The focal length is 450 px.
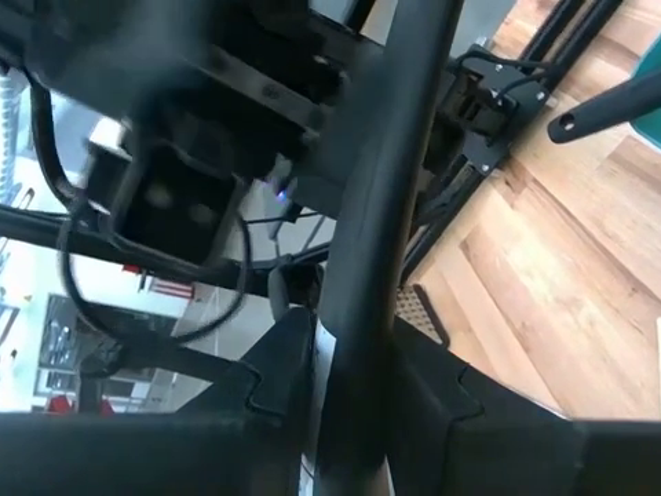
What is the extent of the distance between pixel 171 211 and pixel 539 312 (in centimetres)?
45.4

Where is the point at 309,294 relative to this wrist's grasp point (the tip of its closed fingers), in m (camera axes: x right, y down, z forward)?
(-0.033, 0.042, 0.479)

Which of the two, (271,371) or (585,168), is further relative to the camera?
(585,168)

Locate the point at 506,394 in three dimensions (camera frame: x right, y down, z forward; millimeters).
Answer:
(26, 22, 67)

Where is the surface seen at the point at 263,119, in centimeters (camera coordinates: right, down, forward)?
(-2.5, -4.8, 16.6)

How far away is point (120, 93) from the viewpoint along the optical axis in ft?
0.418

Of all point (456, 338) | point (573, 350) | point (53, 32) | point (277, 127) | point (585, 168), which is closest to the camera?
point (53, 32)

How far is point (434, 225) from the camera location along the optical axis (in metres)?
0.691

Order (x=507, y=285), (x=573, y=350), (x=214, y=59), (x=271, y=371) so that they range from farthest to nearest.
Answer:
(x=507, y=285), (x=573, y=350), (x=214, y=59), (x=271, y=371)

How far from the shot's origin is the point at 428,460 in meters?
0.070

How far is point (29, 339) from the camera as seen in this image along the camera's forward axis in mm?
4376

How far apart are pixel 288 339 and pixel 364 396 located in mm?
17

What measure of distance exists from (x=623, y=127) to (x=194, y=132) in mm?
479

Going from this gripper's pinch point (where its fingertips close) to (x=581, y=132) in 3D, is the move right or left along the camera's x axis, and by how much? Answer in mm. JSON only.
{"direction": "right", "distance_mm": 186}

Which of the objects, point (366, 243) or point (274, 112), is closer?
point (366, 243)

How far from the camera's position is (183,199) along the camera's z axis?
0.176m

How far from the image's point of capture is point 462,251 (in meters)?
0.646

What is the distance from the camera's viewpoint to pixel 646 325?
41.0 cm

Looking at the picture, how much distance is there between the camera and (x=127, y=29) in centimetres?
11.6

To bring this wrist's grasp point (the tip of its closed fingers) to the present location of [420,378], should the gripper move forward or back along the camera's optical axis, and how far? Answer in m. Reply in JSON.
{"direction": "back", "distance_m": 0.037}

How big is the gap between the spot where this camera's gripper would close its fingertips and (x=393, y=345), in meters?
0.025

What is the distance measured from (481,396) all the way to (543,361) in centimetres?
48.2

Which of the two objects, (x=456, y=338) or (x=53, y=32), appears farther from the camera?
(x=456, y=338)

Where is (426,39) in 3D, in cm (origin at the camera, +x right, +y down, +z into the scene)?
(1.5, -3.3, 7.2)

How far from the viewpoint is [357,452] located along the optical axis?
7.8 centimetres

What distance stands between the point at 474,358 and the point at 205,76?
20.46 inches

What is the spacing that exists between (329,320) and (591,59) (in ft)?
1.939
